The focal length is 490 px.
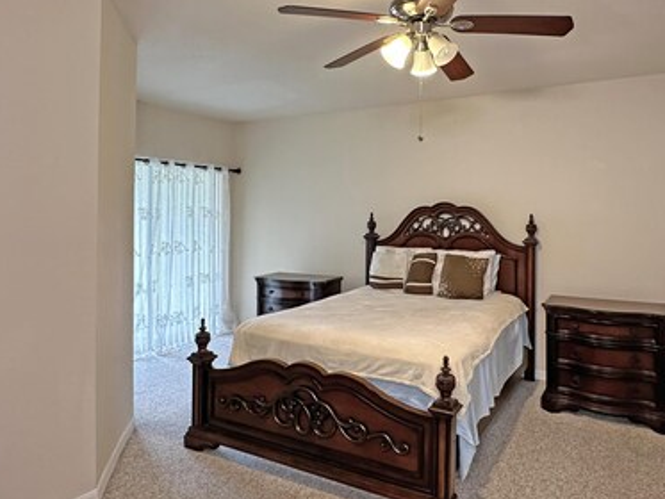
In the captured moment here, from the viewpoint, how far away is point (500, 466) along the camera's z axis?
2692mm

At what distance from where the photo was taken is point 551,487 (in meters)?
2.46

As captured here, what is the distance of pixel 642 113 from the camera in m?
3.48

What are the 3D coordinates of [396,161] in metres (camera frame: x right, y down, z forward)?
(0.65, -0.88, 4.66)

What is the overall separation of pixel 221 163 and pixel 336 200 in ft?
4.86

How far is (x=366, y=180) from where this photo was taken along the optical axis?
488 centimetres

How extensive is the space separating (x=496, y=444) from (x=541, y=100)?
2.73 metres

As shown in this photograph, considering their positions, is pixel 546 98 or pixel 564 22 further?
pixel 546 98

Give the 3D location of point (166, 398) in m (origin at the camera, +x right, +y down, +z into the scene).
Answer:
(-1.20, 1.08, 3.85)

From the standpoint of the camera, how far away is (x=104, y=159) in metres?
2.53

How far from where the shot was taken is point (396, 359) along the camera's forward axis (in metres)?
2.44

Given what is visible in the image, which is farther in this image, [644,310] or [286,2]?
[644,310]

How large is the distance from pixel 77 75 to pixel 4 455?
1.66 m

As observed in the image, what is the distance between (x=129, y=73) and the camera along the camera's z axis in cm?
300

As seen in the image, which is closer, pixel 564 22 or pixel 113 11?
pixel 564 22

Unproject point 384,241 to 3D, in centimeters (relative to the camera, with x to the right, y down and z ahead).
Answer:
(52, -10, 467)

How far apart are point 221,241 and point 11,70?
3.56 m

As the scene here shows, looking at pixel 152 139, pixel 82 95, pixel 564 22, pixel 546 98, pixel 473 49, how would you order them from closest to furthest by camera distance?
pixel 564 22 < pixel 82 95 < pixel 473 49 < pixel 546 98 < pixel 152 139

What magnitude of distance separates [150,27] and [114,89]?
19.2 inches

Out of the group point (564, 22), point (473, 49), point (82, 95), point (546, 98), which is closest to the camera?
point (564, 22)

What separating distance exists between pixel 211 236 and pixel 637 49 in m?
4.34

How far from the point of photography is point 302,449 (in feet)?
8.72

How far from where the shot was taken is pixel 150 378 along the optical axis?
14.1 feet
